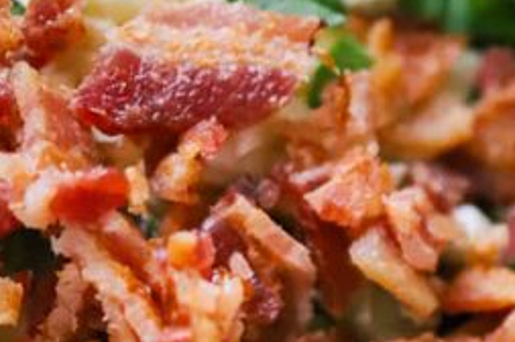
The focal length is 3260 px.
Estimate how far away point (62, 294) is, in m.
0.381
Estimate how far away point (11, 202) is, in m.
0.379
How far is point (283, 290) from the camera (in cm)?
39.4
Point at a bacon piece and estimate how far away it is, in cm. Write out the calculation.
Pixel: (196, 68)
Edges: (76, 94), (312, 43)
Apparent size = sqrt((312 - 76)^2 + (94 - 43)^2) = 241 px
Physical size: about 2.9 cm
Distance = focal length * physical size / apparent size = 3260 * 2.9 / 241 = 39.2 cm
